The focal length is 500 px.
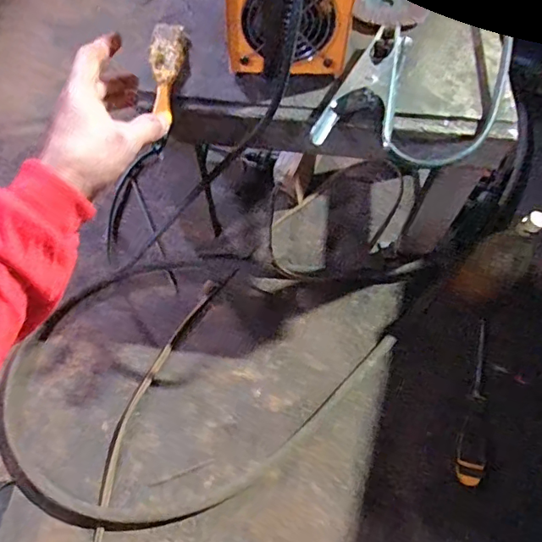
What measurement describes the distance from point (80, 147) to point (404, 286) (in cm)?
51.3

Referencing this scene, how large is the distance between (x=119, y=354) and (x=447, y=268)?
0.476m

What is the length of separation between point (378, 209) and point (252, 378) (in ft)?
1.088

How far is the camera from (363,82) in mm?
471

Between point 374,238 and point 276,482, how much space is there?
0.361 meters

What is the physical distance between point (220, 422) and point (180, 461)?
0.066 metres

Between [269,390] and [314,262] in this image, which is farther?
[314,262]

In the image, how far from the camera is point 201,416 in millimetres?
638

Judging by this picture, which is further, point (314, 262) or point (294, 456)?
point (314, 262)

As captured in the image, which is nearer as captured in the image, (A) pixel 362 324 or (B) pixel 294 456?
(B) pixel 294 456

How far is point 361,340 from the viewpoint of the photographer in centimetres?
68.5

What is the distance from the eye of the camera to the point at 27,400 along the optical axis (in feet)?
2.068

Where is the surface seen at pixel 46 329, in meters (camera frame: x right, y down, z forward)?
(-0.307, 0.080, 0.681)

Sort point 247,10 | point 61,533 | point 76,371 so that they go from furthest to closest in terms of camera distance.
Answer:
point 76,371 > point 61,533 > point 247,10

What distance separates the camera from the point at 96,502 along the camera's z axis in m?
0.581

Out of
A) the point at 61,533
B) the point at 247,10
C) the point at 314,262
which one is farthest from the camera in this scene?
the point at 314,262

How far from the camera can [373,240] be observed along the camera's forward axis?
740mm

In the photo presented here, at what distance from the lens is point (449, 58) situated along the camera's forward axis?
0.521 meters

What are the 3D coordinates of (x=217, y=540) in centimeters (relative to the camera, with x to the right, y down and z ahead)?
(-6.2, 31.2, 57.7)

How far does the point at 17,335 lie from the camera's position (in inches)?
14.56

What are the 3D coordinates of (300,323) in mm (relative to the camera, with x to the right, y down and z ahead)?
(40, 73, 691)

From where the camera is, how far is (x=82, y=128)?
14.08 inches

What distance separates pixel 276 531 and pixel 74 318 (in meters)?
0.382
